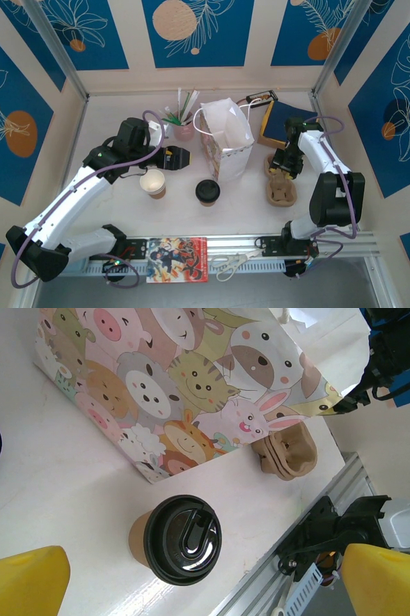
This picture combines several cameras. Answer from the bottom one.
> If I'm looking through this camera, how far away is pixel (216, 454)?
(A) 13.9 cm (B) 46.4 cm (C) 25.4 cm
C
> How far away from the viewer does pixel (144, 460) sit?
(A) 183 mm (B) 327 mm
B
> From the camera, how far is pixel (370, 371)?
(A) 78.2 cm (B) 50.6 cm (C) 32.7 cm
C
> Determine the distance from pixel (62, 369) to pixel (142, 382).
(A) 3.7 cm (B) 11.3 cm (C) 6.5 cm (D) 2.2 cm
B
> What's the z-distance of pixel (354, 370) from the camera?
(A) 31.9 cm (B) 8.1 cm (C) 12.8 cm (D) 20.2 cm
D
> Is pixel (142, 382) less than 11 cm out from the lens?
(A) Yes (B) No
B
